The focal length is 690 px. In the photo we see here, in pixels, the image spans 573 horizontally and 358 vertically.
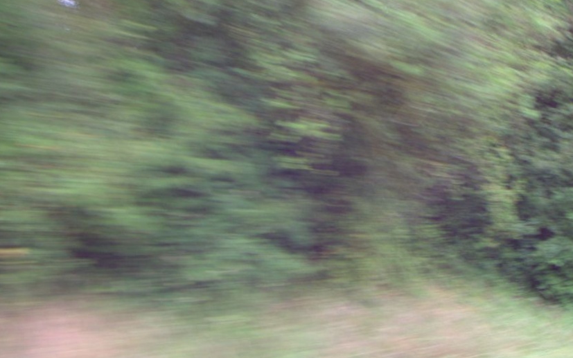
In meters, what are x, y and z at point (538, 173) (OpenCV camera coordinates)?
(4.88, -0.09, 13.63)

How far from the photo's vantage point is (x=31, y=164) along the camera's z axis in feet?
18.4

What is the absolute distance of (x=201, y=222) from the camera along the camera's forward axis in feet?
23.3

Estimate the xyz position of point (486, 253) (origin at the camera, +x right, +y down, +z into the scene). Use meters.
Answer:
(3.62, 1.31, 12.53)

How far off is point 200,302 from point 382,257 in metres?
3.09

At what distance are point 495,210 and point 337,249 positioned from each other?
15.6 feet

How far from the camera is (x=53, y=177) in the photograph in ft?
18.0

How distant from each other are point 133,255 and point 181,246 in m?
0.48

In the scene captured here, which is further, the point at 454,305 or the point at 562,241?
the point at 562,241

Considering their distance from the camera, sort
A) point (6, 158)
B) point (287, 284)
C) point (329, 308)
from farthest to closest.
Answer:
1. point (287, 284)
2. point (329, 308)
3. point (6, 158)

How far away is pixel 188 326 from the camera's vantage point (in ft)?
20.5

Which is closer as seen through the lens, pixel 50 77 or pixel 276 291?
pixel 50 77

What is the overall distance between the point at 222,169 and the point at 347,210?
255cm

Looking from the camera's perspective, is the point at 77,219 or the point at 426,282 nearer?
the point at 77,219

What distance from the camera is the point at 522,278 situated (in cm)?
1255

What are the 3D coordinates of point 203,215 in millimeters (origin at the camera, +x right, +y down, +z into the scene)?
(-970, 409, 7966)

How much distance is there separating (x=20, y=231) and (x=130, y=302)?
122cm

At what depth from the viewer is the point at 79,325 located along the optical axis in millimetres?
5576

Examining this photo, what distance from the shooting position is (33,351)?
17.0 ft

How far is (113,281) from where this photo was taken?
21.3 ft

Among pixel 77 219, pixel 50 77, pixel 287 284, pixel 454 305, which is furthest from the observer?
pixel 454 305

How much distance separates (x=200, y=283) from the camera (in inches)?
267

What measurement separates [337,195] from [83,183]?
15.6 ft
